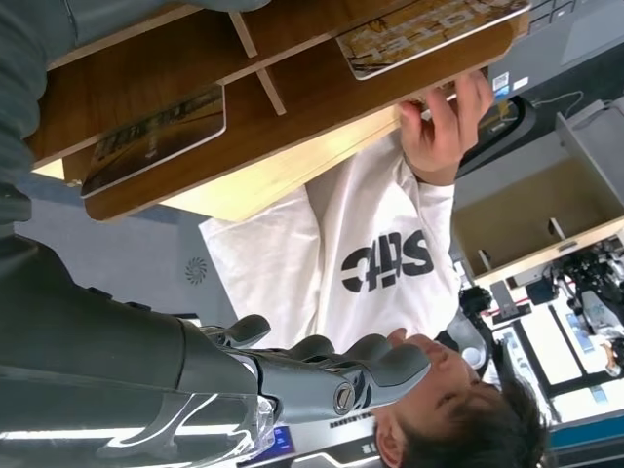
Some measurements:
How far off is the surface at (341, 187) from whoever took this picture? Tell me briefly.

It's roughly 0.576 m from the lens.

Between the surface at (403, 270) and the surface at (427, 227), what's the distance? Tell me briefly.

My estimate is 0.084 m.

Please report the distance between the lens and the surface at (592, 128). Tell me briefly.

Looks like 2.400 m.

